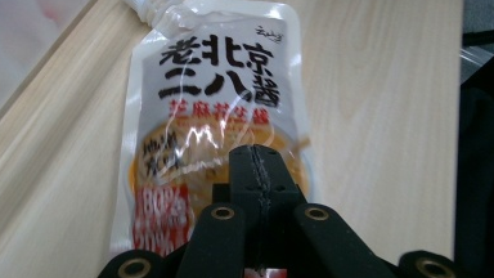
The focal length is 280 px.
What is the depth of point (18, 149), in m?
0.12
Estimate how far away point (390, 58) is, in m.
0.18
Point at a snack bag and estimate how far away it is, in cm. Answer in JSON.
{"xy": [215, 94], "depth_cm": 12.1}
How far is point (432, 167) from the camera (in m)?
0.15
